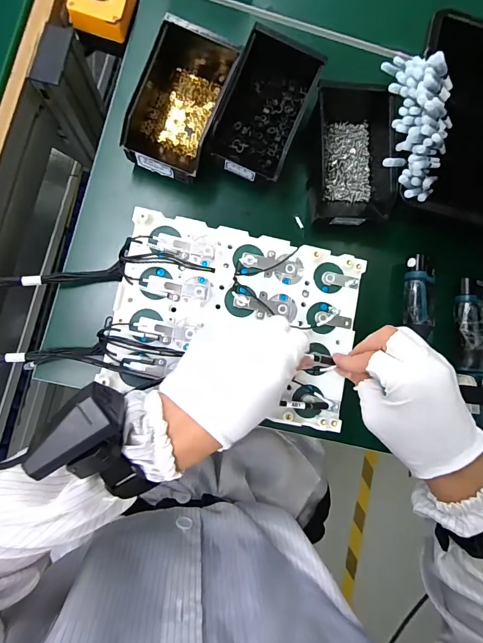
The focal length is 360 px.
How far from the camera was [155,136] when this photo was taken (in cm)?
50.6

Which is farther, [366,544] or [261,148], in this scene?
[366,544]

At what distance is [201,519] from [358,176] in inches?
19.80

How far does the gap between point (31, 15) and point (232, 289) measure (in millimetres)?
460

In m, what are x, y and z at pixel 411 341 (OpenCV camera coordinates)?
(0.142, 0.017, 0.302)

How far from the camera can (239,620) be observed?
30.6cm

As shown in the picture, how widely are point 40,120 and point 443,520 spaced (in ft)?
2.188

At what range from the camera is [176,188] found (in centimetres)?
51.3

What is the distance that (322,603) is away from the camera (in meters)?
0.347

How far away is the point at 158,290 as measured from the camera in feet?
1.139

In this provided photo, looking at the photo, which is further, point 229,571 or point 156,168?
point 156,168

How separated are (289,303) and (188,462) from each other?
179 mm

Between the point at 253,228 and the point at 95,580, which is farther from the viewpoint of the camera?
the point at 253,228

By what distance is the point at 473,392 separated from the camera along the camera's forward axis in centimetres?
48.1

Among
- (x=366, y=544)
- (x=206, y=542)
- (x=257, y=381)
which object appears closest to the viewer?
(x=257, y=381)

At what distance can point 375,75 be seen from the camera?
1.712 feet

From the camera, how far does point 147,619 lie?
28.7 centimetres

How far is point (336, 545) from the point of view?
1.180m

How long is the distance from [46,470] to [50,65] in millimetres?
491

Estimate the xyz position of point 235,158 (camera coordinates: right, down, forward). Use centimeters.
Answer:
(-0.8, -22.4, 49.6)

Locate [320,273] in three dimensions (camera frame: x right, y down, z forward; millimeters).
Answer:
(81, -49, 370)

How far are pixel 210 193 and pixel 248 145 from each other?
8.3 centimetres

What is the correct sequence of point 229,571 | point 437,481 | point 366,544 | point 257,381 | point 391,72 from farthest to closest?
point 366,544 → point 391,72 → point 229,571 → point 437,481 → point 257,381
